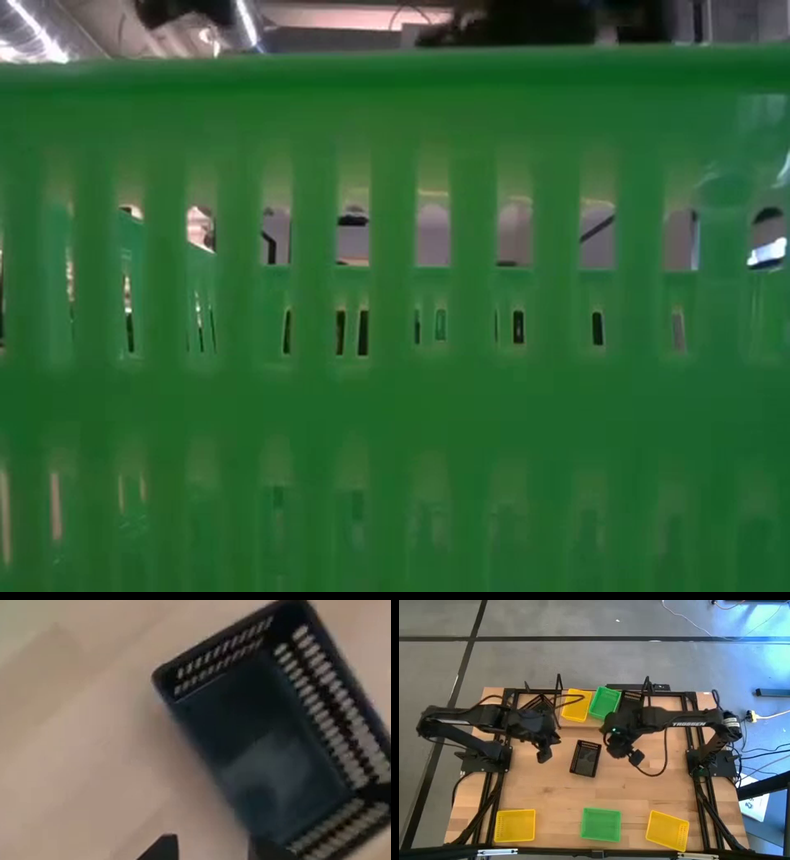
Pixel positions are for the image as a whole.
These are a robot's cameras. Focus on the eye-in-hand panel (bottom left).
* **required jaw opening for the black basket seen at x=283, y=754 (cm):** 11.4
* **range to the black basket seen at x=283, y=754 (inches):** 12.3
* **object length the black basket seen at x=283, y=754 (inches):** 6.6
